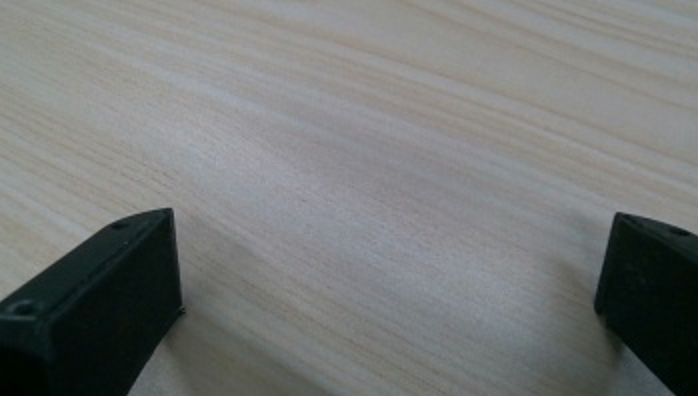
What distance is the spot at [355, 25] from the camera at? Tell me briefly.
The spot at [355, 25] appears at a camera distance of 13.5 cm.

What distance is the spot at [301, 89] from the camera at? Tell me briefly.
The spot at [301, 89] appears at a camera distance of 12.4 cm.

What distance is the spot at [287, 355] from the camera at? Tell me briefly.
The spot at [287, 355] appears at a camera distance of 9.3 cm.

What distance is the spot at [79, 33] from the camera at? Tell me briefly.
The spot at [79, 33] appears at a camera distance of 13.3 cm.

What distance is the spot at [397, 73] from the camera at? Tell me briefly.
The spot at [397, 73] appears at a camera distance of 12.7 cm.

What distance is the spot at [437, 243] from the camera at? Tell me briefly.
The spot at [437, 243] appears at a camera distance of 10.5 cm.

